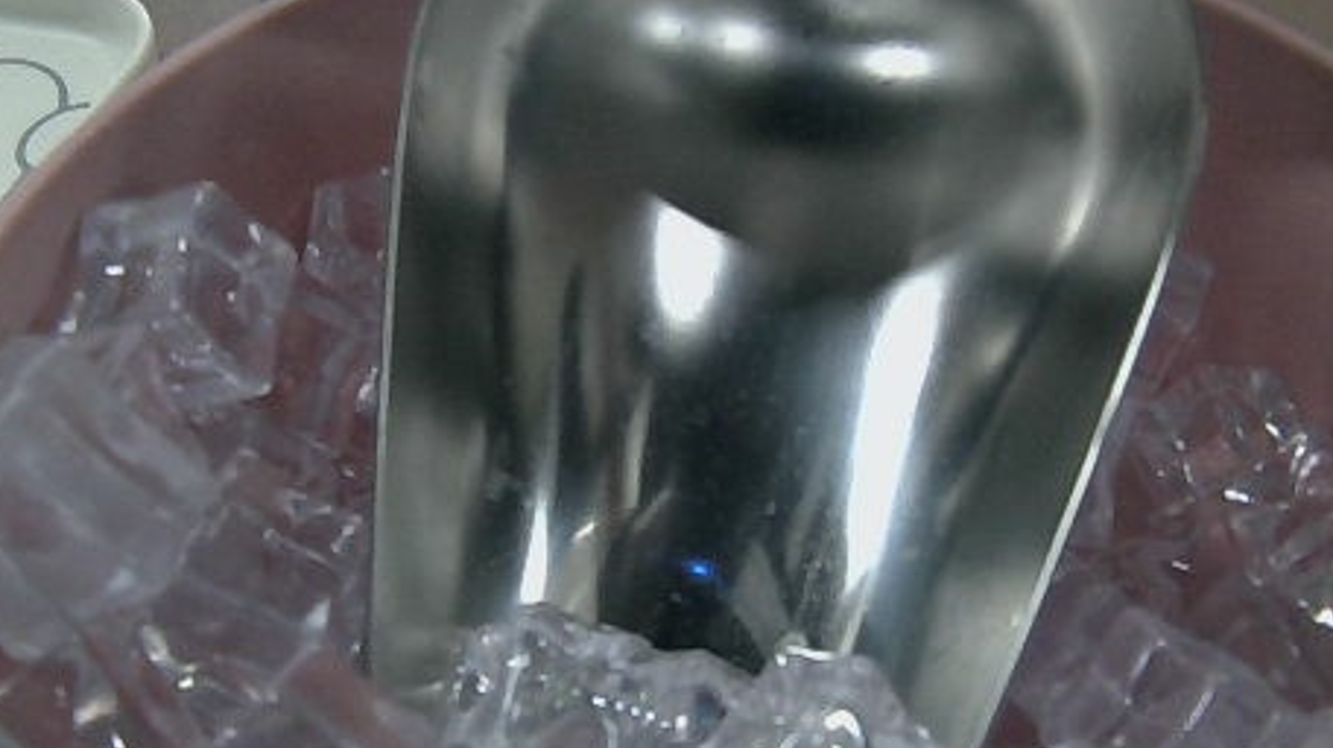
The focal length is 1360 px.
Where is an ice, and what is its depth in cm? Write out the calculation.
Location: (185, 267)
Endpoints: (80, 269), (280, 313)
Apparent size = sqrt((280 - 80)^2 + (313 - 269)^2) = 205 px
Physical size ≈ 2.6 cm
Distance = focal length * physical size / apparent size = 1360 * 2.6 / 205 = 17.2 cm
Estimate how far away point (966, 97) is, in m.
0.176
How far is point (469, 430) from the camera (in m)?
0.180
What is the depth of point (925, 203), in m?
0.180
